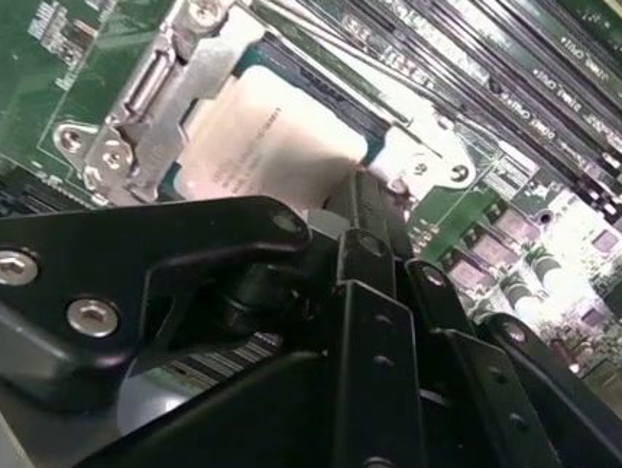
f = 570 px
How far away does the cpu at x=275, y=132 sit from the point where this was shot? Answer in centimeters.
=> Approximately 15.3 centimeters.
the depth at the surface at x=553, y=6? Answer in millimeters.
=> About 145 millimeters.
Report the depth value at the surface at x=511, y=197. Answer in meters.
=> Estimated at 0.171 meters.
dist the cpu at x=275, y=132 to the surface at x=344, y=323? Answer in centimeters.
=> About 7.8 centimeters.
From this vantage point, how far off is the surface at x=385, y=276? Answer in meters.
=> It's roughly 0.116 meters from the lens.
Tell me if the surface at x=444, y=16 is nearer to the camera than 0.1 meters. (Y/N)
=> N
